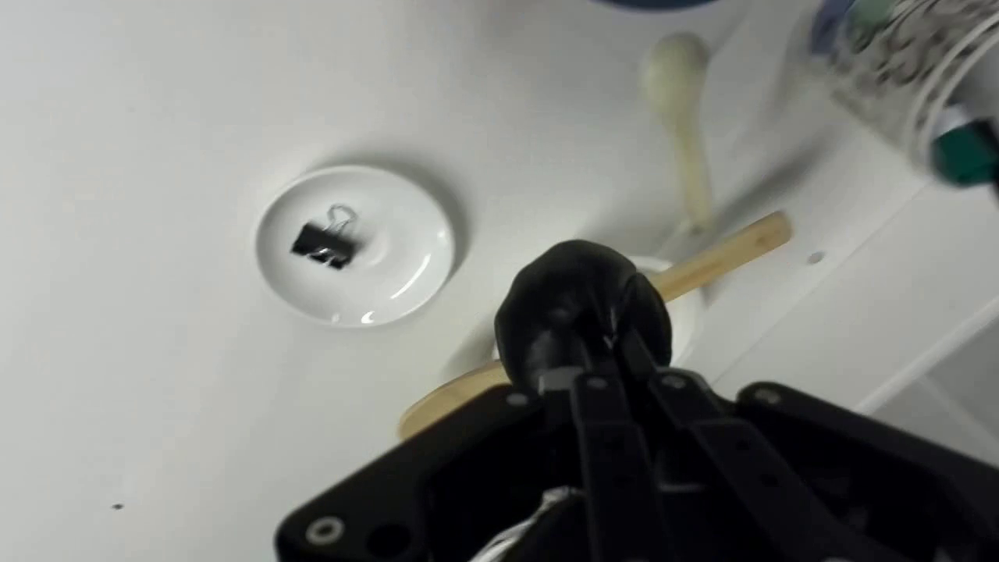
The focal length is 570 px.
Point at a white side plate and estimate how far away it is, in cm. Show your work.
Position in the image: (403, 226)
Edge pixels: (279, 194), (432, 296)
Size in pixels = sqrt((432 - 279)**2 + (296 - 194)**2) = 184 px
Real size ~ 12.6 cm
Depth = focal length * real size / size in pixels = 570 * 12.6 / 184 = 39.0 cm
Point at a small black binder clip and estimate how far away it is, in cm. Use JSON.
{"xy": [323, 247], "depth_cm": 36.4}
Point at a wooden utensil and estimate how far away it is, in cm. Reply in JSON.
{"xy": [717, 257], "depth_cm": 39.5}
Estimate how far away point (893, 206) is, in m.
0.485
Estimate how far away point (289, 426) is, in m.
0.477
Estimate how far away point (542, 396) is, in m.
0.123
